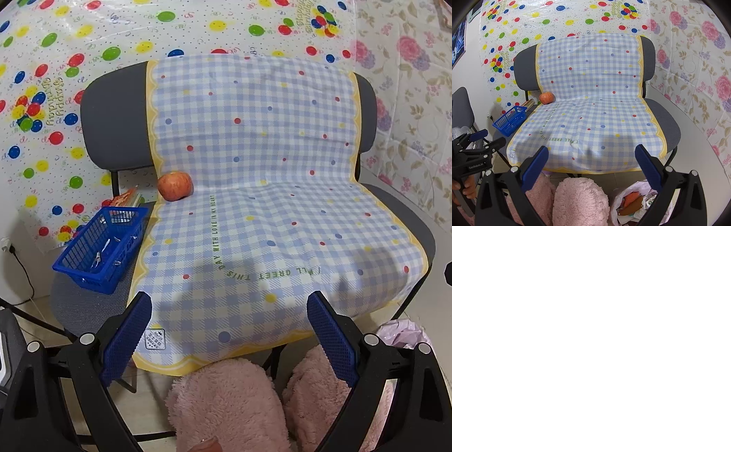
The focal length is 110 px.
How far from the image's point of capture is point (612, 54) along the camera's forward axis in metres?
0.46

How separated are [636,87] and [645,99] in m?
0.08

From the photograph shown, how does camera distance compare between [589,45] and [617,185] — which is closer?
[589,45]

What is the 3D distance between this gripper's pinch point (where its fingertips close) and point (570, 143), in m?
0.20

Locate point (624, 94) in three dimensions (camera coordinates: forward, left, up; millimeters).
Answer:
(558, -177, 124)

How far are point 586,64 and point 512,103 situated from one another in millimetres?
696

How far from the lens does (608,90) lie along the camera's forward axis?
0.56 meters

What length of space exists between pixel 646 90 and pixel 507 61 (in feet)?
3.80

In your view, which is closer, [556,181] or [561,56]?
[561,56]

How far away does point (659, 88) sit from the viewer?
0.67 m

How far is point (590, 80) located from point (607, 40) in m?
0.23

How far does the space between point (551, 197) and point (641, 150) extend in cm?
33.0

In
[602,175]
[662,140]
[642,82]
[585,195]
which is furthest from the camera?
[602,175]

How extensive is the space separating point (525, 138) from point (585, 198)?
30.2 cm

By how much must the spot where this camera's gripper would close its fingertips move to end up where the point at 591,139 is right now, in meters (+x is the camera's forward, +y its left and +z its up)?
(0.195, -0.001, -0.032)

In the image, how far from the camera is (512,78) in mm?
601

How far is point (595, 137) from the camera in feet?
1.08

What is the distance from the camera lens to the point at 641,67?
471 millimetres

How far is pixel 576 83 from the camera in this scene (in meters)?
0.54

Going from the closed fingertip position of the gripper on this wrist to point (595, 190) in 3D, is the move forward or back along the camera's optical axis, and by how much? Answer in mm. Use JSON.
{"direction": "forward", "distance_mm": 105}

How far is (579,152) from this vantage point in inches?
11.85

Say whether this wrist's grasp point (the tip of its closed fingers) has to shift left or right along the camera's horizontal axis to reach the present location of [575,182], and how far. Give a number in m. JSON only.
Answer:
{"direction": "left", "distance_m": 0.042}

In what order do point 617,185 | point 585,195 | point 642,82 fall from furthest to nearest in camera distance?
point 617,185 → point 642,82 → point 585,195

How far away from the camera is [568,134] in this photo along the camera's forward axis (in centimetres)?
33.9

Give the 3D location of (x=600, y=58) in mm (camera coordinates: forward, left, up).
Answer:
(476, -47, 292)

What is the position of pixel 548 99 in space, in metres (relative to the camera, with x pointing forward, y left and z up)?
(0.542, 0.233, 0.097)

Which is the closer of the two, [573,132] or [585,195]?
[585,195]
